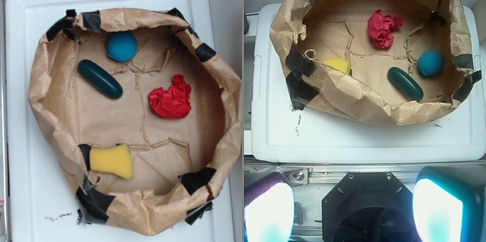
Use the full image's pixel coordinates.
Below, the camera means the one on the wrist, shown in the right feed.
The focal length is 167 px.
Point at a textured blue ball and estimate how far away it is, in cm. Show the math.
Position in the image: (430, 62)
Opposite edges: (430, 50), (430, 76)
Span in the image = 76 - 50 = 26 px
Actual span ≈ 4.2 cm
Distance = focal length * actual span / span in the image = 167 * 4.2 / 26 = 27.0 cm
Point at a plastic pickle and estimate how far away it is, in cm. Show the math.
Position in the image: (405, 83)
Opposite edges: (389, 69), (421, 98)
Span in the image = sqrt((421 - 389)^2 + (98 - 69)^2) = 43 px
Actual span ≈ 7.2 cm
Distance = focal length * actual span / span in the image = 167 * 7.2 / 43 = 28.0 cm
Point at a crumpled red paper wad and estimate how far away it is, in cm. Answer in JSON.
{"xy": [382, 28], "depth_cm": 25.1}
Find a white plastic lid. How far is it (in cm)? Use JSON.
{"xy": [366, 138], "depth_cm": 28.4}
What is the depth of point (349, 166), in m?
0.282
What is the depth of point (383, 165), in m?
0.281
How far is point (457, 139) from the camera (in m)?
0.282
